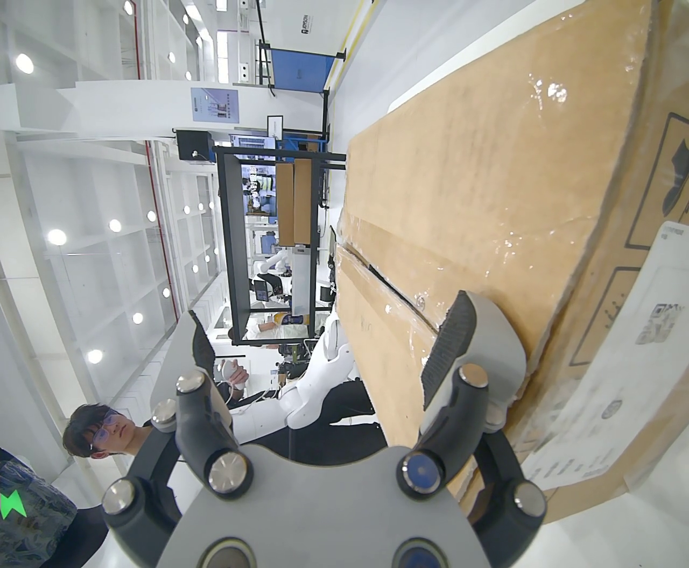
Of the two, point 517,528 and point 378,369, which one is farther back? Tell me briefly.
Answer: Of the two, point 517,528 and point 378,369, the farther is point 378,369.
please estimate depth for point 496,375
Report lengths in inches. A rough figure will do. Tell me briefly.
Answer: The camera sees point 496,375 at a depth of 3 inches.
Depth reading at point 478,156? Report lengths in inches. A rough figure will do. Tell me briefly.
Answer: The estimated depth of point 478,156 from the camera is 4 inches.
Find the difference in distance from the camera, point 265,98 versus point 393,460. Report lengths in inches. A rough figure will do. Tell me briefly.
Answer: Point 265,98 is farther from the camera than point 393,460 by 124 inches.
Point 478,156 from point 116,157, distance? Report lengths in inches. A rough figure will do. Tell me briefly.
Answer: The distance from point 478,156 to point 116,157 is 225 inches.
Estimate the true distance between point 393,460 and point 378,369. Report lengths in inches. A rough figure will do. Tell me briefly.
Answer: The segment joining point 393,460 and point 378,369 has a length of 7 inches.
